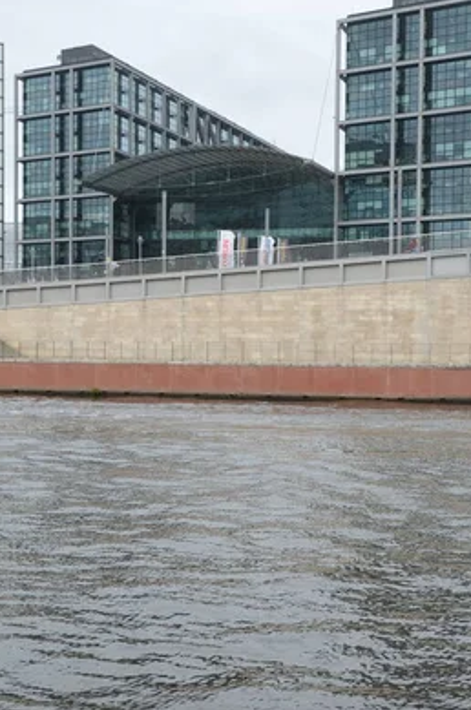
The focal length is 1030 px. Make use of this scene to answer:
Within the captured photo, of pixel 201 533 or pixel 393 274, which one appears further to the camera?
pixel 393 274

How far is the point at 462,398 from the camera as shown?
44992mm

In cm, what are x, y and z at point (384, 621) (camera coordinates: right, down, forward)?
(127, 228, 878)

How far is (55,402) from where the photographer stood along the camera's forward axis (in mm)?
44066

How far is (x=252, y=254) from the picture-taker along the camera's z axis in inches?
2410

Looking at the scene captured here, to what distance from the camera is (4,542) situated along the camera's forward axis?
12004mm

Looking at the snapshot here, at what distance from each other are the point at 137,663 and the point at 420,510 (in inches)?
311

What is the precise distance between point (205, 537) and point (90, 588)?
2.82 m

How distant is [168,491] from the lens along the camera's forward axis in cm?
1628

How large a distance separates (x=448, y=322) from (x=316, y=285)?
25.4 feet

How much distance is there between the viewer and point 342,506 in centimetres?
1499

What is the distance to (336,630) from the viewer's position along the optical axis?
851cm

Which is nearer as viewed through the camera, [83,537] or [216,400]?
[83,537]

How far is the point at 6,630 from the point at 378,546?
5.05 m

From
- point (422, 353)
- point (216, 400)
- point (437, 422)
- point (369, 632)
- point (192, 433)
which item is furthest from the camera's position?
point (422, 353)

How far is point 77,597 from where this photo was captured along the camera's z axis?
374 inches

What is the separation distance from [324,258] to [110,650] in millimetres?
51572

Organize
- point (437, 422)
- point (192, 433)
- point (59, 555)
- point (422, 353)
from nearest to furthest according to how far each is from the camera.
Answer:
1. point (59, 555)
2. point (192, 433)
3. point (437, 422)
4. point (422, 353)

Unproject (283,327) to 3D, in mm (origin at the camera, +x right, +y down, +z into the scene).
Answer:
(2777, -1573, 59077)

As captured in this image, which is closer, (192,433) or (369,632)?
(369,632)

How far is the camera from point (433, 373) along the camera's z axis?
45.5m

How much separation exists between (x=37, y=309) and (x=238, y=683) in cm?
5957

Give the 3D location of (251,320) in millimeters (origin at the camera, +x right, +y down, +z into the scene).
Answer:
(902, -2021, 59889)
